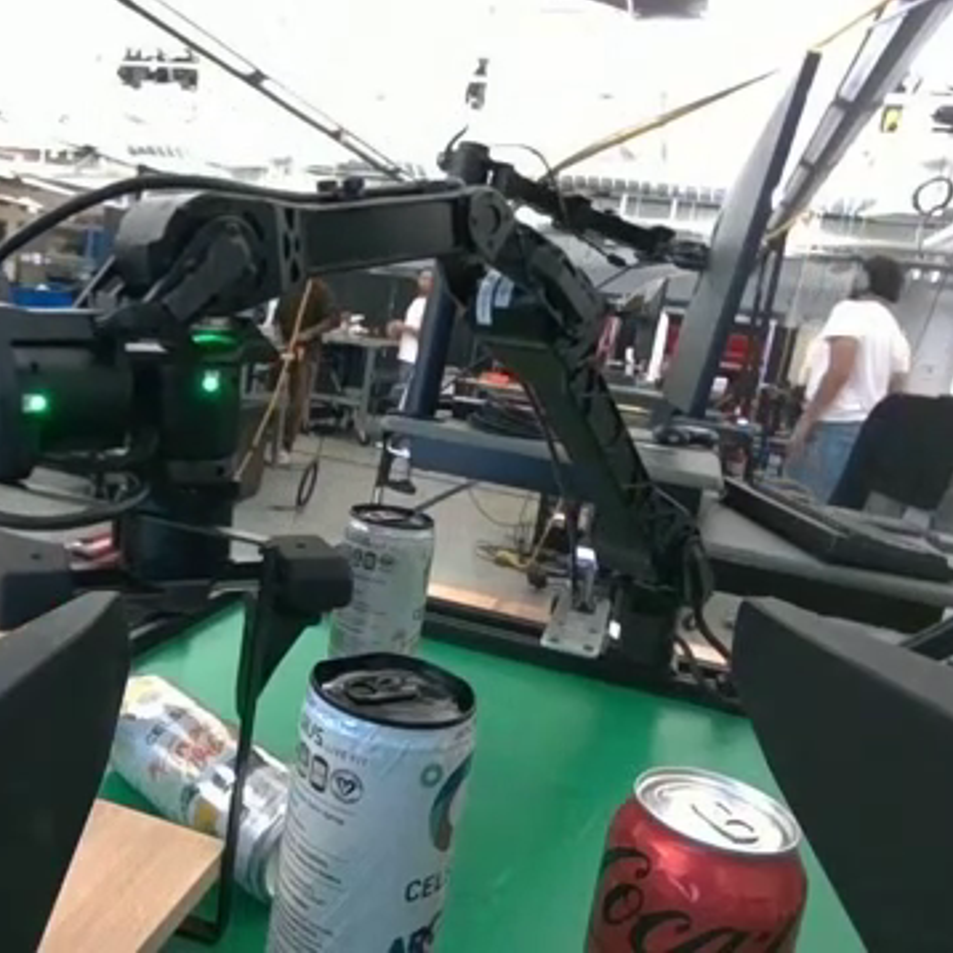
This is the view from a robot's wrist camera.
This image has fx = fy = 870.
1. How far does the TCP still need to travel forward to reach the level of the silver-topped can located at (387, 539) (centimetres)?
Roughly 38.2 cm
2. How big a vertical shift, in the gripper's frame, aims the gripper at the red can located at (701, 877) (centimetres)?
15.7 cm down
3. How far apart are the jaw tips and the black-topped can located at (387, 712) (centimetres)?
Roughly 16.0 cm
4. quick check: the red can located at (701, 877) left or right of the tool tip
Right
5. Tell me how much farther the gripper must advance to line up with the red can located at (701, 877). (in centimetres)
Roughly 11.9 cm
